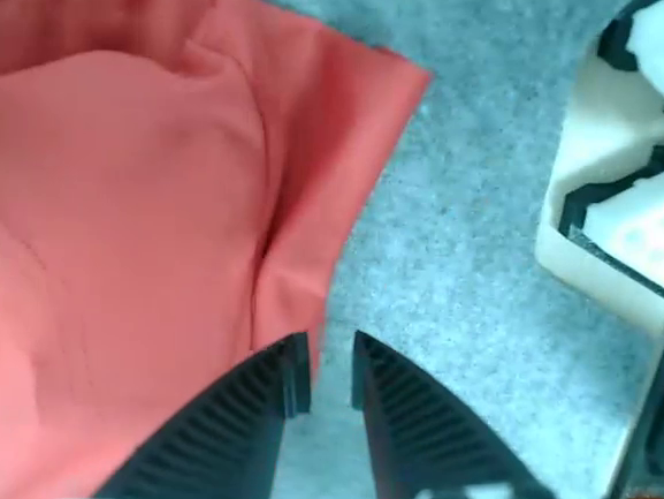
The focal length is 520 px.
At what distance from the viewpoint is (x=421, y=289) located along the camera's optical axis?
16.9 centimetres

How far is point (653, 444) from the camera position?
0.711 feet

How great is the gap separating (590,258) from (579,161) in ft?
0.12

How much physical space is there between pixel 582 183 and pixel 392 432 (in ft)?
0.31

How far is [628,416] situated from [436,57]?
0.577 feet

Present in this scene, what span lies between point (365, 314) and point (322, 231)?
0.121 feet

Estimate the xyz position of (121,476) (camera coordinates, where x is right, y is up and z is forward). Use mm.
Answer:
(-34, -37, 85)

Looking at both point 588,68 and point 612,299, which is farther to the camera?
point 612,299

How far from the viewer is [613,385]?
0.668 ft

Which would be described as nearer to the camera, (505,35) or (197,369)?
(505,35)

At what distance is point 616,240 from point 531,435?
0.11 m

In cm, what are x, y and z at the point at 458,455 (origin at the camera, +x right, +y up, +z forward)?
(2.1, -3.5, 8.8)

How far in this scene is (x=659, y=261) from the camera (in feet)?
0.47

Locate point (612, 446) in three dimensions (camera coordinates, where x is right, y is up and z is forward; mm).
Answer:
(122, -85, 227)

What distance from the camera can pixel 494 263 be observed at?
0.16 m

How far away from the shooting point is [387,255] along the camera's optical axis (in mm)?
160

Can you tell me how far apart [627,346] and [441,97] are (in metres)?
0.12

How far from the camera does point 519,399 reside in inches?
8.09

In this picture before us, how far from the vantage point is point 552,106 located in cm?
13.2

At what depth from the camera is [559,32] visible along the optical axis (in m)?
0.12

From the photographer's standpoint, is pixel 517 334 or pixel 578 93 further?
pixel 517 334
